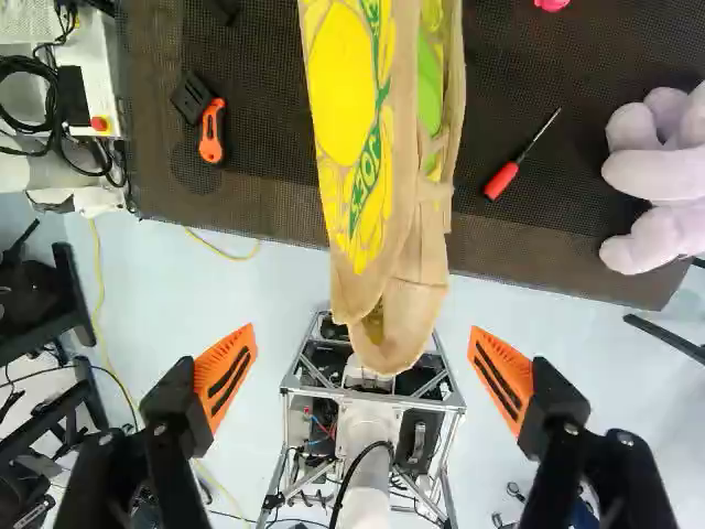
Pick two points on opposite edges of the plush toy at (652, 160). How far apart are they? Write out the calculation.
Physical size ≈ 28.8 cm
Opposite edges: (652, 90), (652, 268)
Size in the image = 268 − 90 = 178 px
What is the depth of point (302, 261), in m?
1.264
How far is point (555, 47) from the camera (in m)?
0.396
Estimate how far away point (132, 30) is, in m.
0.414
